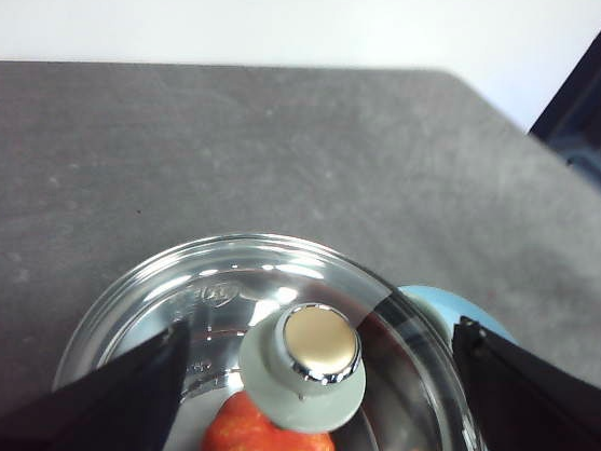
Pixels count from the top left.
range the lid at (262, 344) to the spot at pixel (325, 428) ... 5.1 cm
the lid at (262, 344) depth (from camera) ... 24.9 cm
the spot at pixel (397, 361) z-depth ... 33.9 cm
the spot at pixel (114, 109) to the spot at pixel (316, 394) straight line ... 51.5 cm
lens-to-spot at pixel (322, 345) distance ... 23.7 cm
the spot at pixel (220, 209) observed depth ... 56.3 cm
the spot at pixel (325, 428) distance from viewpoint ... 23.4 cm
